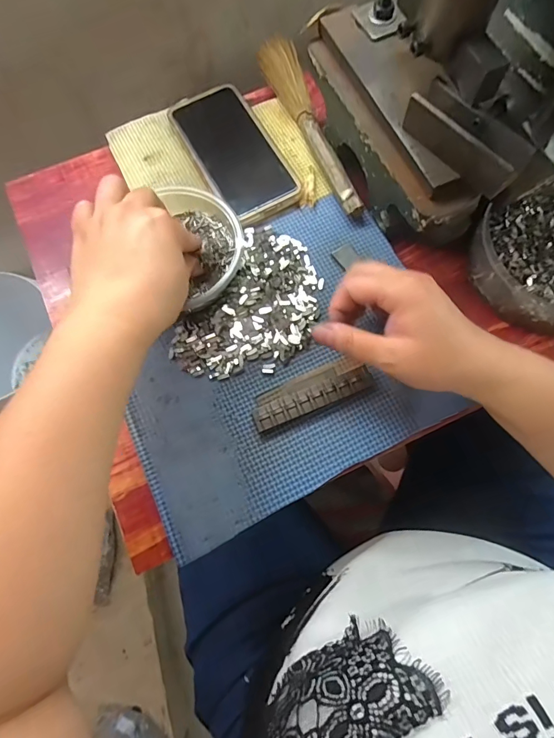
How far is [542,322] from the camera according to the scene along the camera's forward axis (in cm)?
34.4

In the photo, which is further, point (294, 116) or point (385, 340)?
point (294, 116)

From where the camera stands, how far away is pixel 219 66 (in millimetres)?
567

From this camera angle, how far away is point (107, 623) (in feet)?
2.93

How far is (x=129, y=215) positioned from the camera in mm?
272

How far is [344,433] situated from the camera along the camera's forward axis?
0.33m

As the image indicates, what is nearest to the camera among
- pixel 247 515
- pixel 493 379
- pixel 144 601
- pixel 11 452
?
pixel 11 452

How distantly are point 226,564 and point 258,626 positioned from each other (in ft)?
0.27

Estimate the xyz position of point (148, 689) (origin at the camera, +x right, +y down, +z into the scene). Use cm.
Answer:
(-26.3, 65.8, 85.7)

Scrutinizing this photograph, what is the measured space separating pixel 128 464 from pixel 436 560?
27.1 cm

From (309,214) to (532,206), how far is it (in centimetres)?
20.5

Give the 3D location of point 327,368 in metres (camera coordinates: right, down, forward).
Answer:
(0.042, -0.001, 0.349)

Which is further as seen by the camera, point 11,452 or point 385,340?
point 385,340

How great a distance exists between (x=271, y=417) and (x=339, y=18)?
1.138 feet

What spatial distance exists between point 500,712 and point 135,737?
0.90 m

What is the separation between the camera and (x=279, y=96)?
1.441 feet

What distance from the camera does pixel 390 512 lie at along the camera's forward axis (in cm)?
58.5

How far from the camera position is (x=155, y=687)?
85.5 centimetres

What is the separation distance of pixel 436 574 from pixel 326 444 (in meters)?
0.14

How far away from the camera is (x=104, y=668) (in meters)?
0.87

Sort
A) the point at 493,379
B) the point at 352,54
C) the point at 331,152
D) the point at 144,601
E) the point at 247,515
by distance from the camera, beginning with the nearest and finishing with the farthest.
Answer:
1. the point at 493,379
2. the point at 247,515
3. the point at 352,54
4. the point at 331,152
5. the point at 144,601

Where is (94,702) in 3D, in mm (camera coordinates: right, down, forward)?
(-368, 674, 843)

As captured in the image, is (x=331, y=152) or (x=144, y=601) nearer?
(x=331, y=152)
